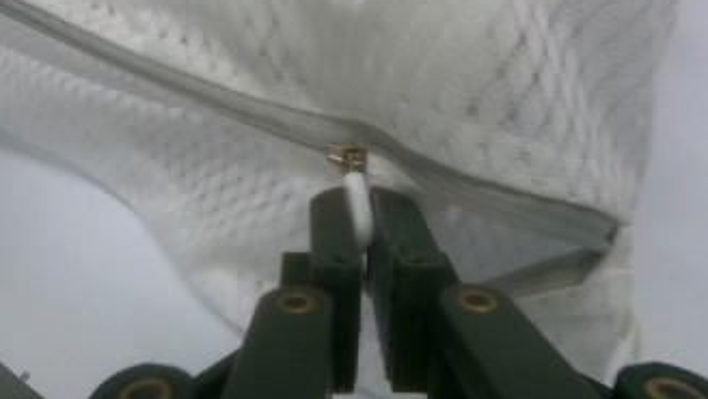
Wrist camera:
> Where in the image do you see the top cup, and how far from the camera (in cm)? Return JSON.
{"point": null, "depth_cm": null}
